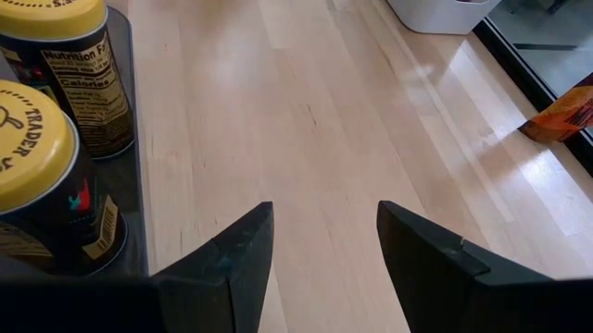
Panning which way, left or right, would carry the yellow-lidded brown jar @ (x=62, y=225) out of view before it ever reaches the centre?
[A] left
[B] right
[B]
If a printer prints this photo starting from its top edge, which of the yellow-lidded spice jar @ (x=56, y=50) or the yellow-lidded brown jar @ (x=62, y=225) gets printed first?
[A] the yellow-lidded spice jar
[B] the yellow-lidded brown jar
[A]
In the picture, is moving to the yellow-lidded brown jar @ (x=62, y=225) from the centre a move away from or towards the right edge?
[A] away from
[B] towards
[A]
